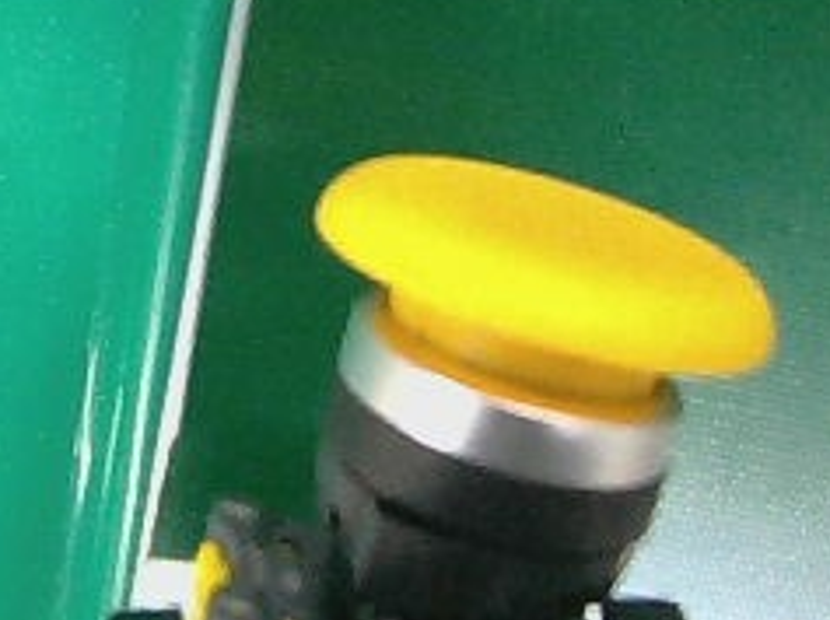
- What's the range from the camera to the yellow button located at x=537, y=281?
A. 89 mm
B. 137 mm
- B
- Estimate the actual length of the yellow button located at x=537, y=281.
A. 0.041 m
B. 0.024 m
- A
